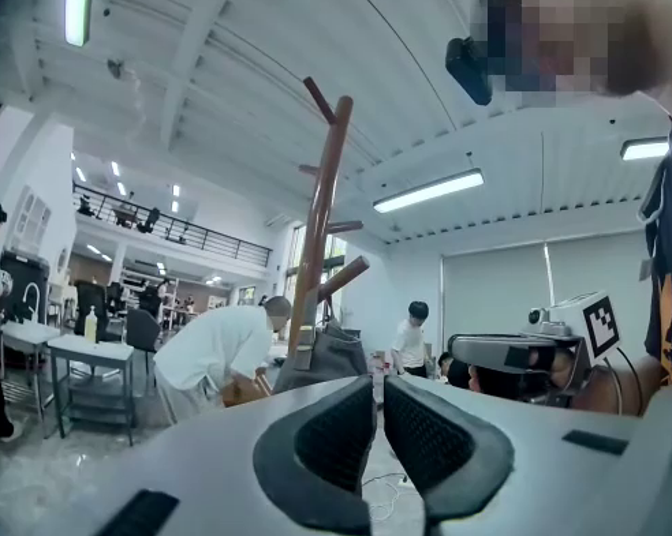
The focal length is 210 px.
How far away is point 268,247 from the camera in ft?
14.284

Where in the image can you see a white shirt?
[220,348]

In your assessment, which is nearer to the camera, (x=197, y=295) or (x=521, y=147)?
(x=521, y=147)

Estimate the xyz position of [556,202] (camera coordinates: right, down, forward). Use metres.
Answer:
(3.038, -0.989, 1.835)

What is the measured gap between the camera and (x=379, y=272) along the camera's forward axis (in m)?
4.132

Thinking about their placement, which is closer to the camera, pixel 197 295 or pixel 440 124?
pixel 440 124

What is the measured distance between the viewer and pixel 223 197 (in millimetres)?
3757

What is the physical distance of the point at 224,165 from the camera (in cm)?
241.3

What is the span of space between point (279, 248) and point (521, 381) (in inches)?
170.60

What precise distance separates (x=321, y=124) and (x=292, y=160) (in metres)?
0.645

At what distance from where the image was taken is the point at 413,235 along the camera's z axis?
370.7 centimetres

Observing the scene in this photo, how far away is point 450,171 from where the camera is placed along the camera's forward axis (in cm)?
196.9

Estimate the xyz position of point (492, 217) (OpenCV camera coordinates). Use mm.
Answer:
(2440, -841, 2643)

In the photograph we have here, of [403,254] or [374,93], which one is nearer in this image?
[374,93]

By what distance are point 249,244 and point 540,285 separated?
207.43 inches

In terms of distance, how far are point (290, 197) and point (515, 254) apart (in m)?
3.603

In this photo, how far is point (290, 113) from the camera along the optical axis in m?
1.691

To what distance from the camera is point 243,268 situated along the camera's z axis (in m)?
4.116
